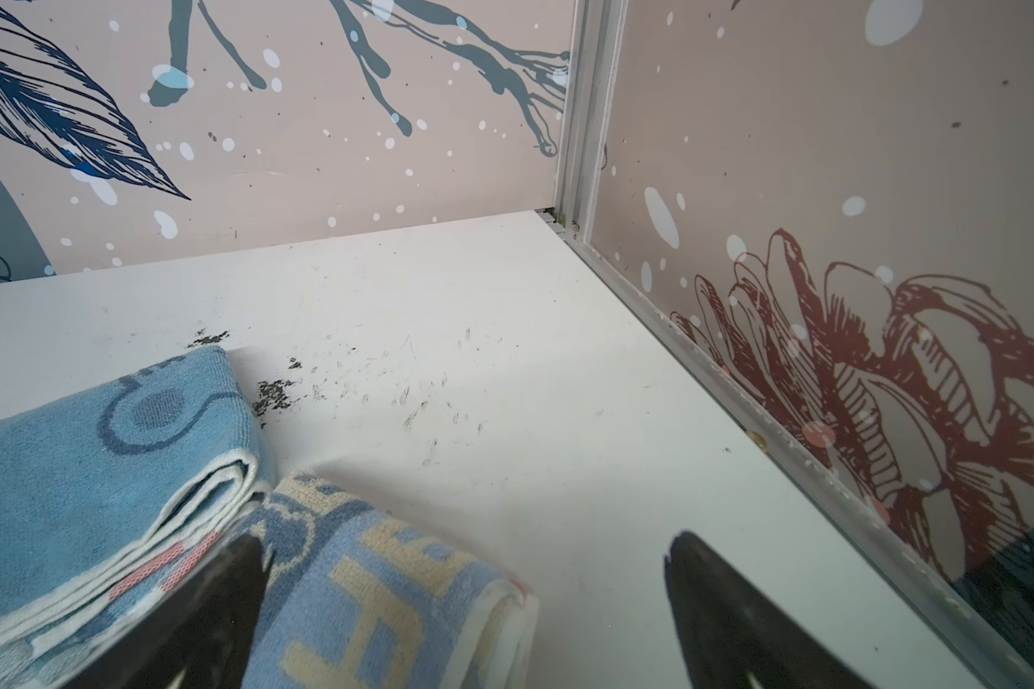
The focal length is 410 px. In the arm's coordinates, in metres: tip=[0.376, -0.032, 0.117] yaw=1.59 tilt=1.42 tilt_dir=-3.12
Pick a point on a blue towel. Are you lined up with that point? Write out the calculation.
Blue towel: at (76, 465)
Spot straight below the gripper: (470, 654)
Error right in the image ≈ -0.197 m
Error up in the image ≈ 0.078 m
Image right, in the arm's axes = (cos(yaw), sin(yaw)) = (cos(1.59), sin(1.59)) = (-0.019, 1.000)
Image up, in the arm's axes = (-sin(yaw), cos(yaw)) = (-1.000, -0.019)
Move = error right * image right + error up * image up = -0.197 * (-0.019, 1.000) + 0.078 * (-1.000, -0.019) = (-0.074, -0.198) m
Target = tip + move = (0.376, -0.032) + (-0.074, -0.198) = (0.302, -0.230) m
Length of the move = sqrt((-0.074)^2 + (-0.198)^2) = 0.211 m
Lined up (within 0.02 m)? 0.211 >= 0.02, so no
